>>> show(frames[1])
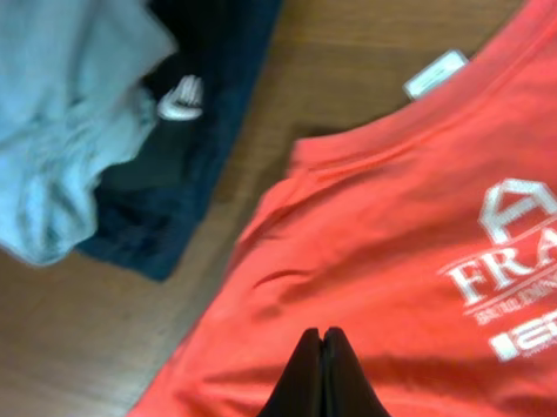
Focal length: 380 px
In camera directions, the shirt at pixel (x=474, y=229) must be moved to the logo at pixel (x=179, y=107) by 0.165 m to the left, 0.067 m up and 0.008 m back.
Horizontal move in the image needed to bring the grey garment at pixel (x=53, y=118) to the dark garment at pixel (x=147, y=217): right.
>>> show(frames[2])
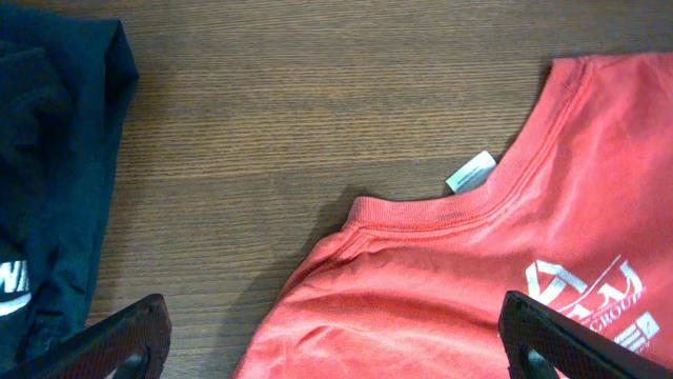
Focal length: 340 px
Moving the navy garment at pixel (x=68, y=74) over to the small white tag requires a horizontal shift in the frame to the right.
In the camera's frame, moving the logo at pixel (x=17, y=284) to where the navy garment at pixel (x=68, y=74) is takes 0.025 m to the right, 0.099 m up and 0.001 m back.
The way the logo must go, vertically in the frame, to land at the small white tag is up.
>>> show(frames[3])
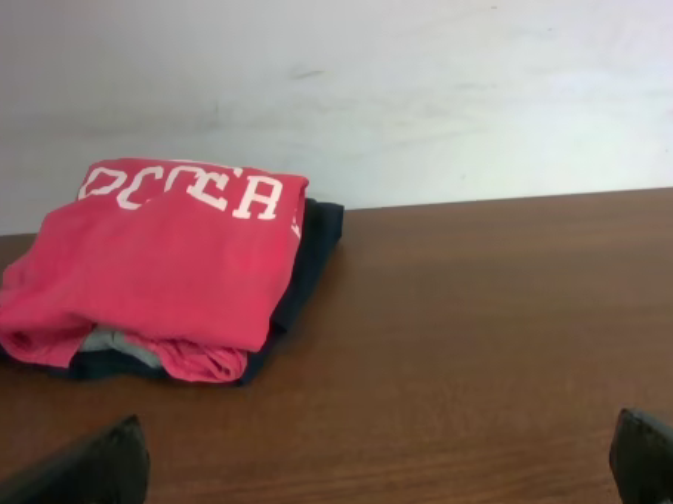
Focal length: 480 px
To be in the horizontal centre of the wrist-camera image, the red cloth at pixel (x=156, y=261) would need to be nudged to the right.
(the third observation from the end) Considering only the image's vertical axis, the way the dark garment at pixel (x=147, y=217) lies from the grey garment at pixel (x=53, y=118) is down.
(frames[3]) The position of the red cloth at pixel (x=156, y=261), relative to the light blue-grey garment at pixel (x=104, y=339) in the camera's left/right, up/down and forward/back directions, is 0.034 m to the right, 0.056 m up and 0.008 m forward.
